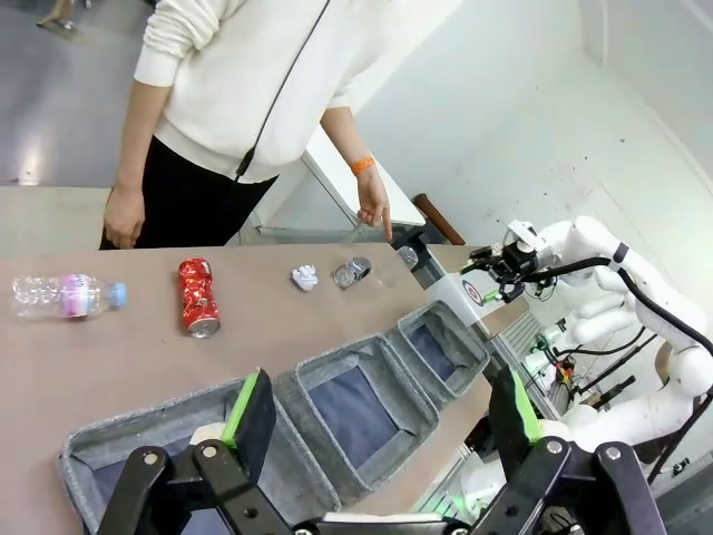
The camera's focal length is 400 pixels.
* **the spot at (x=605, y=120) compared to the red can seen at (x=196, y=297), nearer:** the red can seen at (x=196, y=297)
